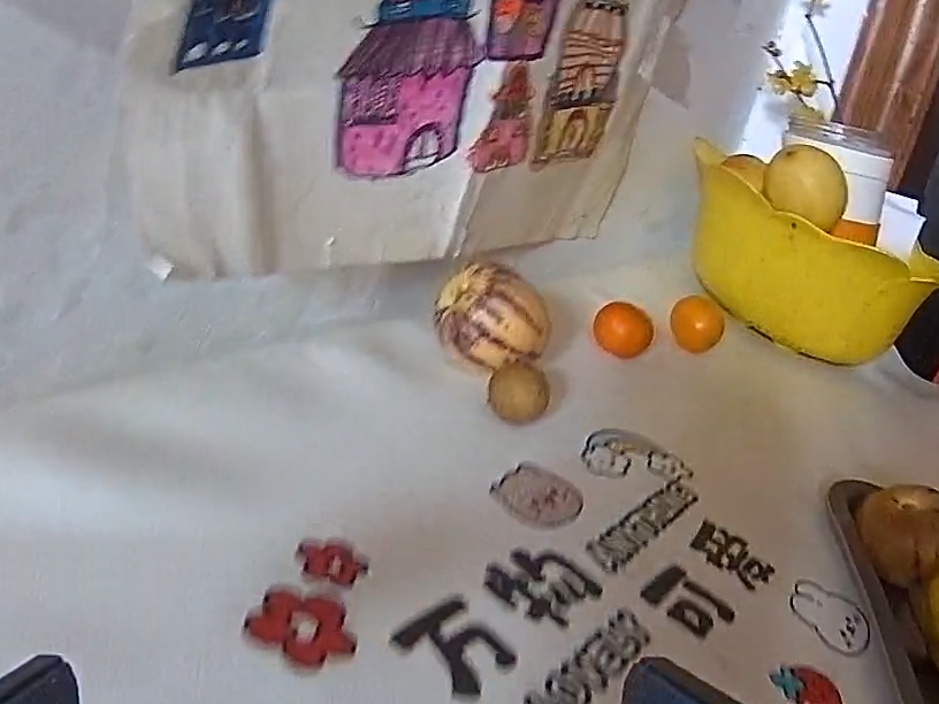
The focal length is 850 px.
Question: In a 1x2 grid whose cells are indexed by decreasing x, which cell contains the small tan round fruit at 804,181, column 0 or column 1? Answer in JSON.
Answer: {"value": "column 0"}

Question: Which way do you tap the small tan round fruit at 804,181, right or left in this view, to open the gap between it and the striped fruit at 491,321? Answer in JSON.
Answer: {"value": "right"}

Question: If objects in the photo were listed from top to bottom, which of the small tan round fruit at 804,181 or the striped fruit at 491,321 would come earlier? Answer in JSON.
Answer: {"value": "the small tan round fruit"}

